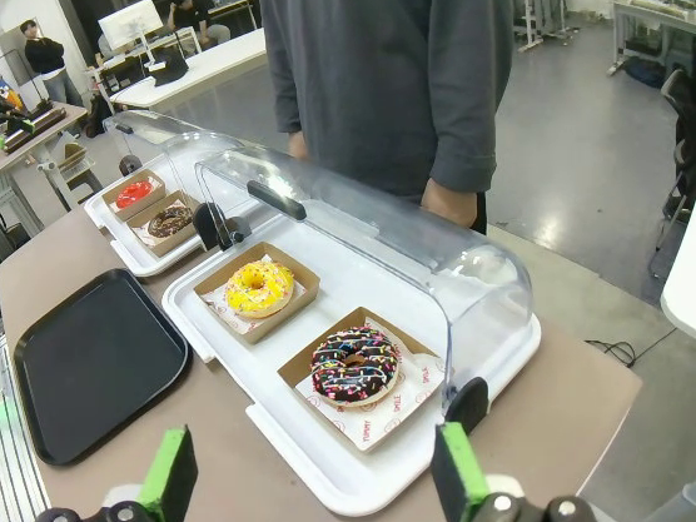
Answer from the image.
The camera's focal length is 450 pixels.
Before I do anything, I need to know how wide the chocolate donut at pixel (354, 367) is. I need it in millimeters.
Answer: ~89 millimeters
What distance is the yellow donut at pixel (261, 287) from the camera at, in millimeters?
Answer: ~603 millimeters
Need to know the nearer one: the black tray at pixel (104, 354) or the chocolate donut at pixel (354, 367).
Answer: the chocolate donut
